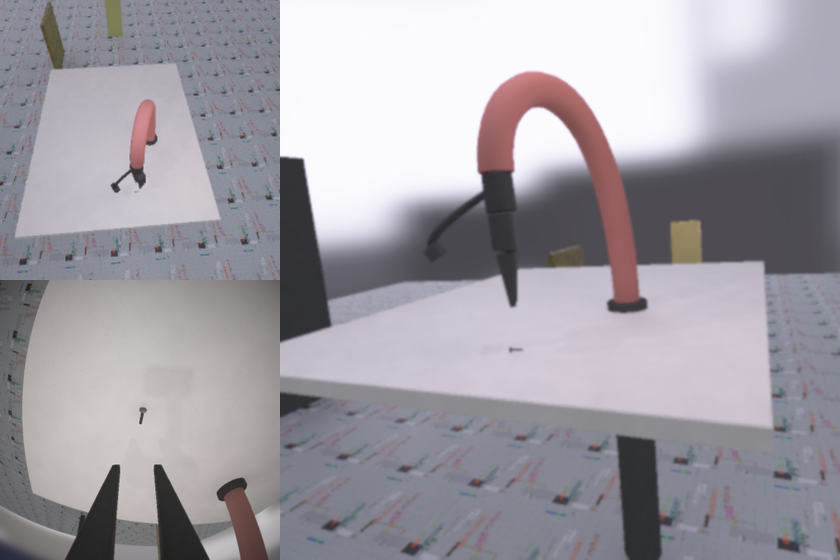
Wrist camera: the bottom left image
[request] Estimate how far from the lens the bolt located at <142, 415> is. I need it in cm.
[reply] ~19.0 cm
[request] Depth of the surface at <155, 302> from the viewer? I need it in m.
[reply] ~0.122 m
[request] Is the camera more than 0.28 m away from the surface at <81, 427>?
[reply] no
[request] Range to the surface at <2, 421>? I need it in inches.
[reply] ~35.0 in
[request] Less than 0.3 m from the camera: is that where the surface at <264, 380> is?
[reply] yes
